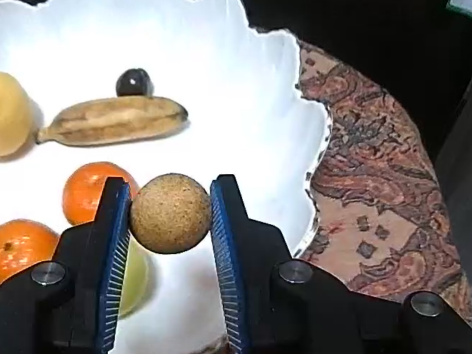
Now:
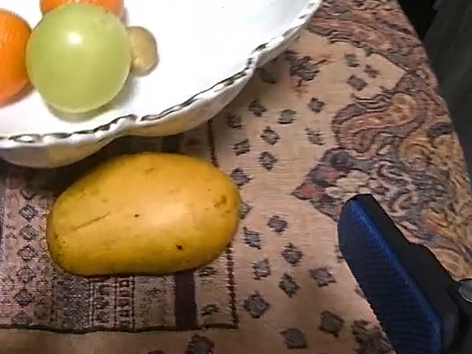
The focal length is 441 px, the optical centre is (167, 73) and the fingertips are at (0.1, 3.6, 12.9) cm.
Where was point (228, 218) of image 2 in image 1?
out of view
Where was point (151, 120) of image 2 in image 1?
out of view
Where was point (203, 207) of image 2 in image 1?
out of view
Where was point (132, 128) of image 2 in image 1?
out of view
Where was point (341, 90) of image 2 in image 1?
[350, 261]
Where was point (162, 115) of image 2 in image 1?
out of view
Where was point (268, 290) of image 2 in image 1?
out of view
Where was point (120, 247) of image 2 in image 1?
out of view
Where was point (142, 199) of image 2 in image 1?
out of view
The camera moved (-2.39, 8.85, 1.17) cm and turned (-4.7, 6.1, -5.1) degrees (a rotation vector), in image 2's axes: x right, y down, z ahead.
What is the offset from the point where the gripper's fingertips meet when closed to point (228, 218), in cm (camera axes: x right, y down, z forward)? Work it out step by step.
Match in image 1: out of view, so can't triangulate
Depth by eye ≈ 15.6 cm
Right of the camera ≈ 2.3 cm
Down from the camera ≈ 5.4 cm
From the fingertips = (right, down, depth) - fingertips = (2.3, 5.4, 15.6) - (0.1, 3.6, 12.9) = (2.2, 1.8, 2.7) cm
Would the fingertips close on that exact spot? no
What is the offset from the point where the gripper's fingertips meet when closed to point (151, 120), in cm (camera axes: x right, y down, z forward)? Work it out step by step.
Match in image 1: out of view, so can't triangulate
Depth by eye ≈ 14.7 cm
Right of the camera = (x - centre x) * depth / focal length = (151 - 167) * 14.7 / 441 = -0.5 cm
Down from the camera = (y - centre y) * depth / focal length = (120 - 73) * 14.7 / 441 = 1.6 cm
From the fingertips = (right, down, depth) - fingertips = (-0.5, 1.6, 14.7) - (0.1, 3.6, 12.9) = (-0.6, -2.0, 1.8) cm
Would the fingertips close on that exact spot? no
